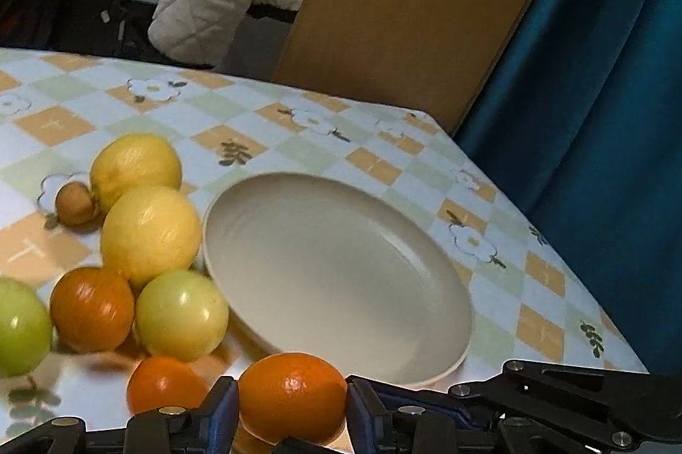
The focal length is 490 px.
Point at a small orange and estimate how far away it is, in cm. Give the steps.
Position in the image: (163, 382)
Edges: (127, 387), (202, 378)
Span in the image = sqrt((202 - 127)**2 + (387 - 378)**2) = 76 px
Actual span ~ 3.4 cm
Distance from the camera = focal length * actual span / span in the image = 490 * 3.4 / 76 = 21.9 cm
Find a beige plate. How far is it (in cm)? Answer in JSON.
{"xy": [321, 270], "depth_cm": 33.9}
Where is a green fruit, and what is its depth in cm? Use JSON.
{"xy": [7, 326], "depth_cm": 18.5}
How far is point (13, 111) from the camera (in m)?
0.356
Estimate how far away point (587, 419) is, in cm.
14.0
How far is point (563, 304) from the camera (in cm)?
44.3
